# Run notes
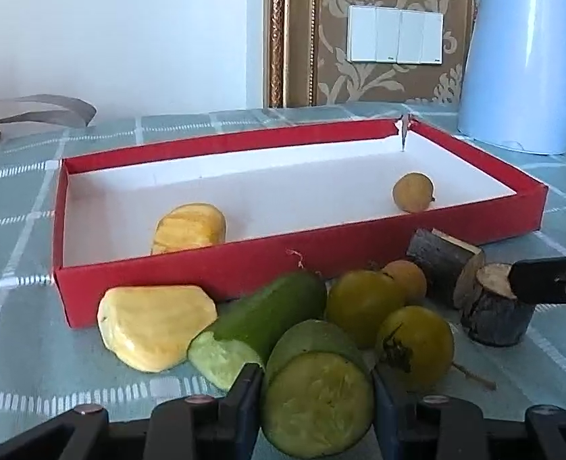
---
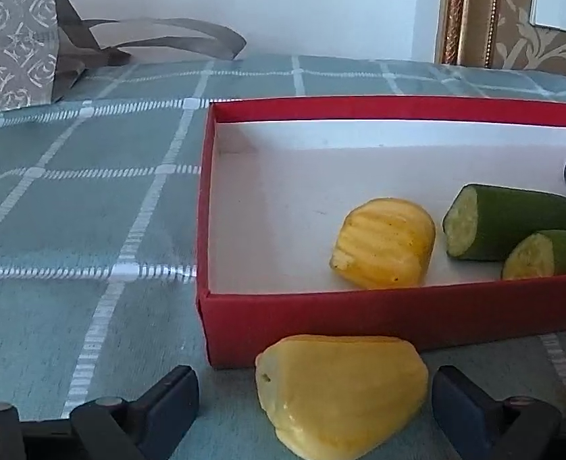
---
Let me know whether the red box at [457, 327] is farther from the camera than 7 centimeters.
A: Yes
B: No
A
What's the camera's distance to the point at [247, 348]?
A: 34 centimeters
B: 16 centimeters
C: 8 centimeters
B
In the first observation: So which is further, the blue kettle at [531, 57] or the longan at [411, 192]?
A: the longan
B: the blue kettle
B
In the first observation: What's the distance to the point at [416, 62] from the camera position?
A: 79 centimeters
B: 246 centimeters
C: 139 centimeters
A
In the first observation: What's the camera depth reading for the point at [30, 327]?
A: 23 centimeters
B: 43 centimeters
A
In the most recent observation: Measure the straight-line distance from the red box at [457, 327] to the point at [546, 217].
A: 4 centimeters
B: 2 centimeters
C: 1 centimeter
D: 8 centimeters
D
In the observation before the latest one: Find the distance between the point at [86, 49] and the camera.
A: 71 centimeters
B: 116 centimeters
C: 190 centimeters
A
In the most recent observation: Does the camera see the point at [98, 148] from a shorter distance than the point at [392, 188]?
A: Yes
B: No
B
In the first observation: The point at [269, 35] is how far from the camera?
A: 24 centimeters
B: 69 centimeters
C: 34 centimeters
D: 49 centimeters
B
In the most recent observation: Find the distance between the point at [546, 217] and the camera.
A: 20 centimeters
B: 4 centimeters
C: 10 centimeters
A
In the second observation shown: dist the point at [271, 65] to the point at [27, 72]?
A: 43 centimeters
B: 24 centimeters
B
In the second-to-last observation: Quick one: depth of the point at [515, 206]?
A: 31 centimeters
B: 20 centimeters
A
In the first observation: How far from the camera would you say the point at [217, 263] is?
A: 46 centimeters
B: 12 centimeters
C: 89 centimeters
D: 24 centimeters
D
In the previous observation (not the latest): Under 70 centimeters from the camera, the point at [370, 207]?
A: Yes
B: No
A
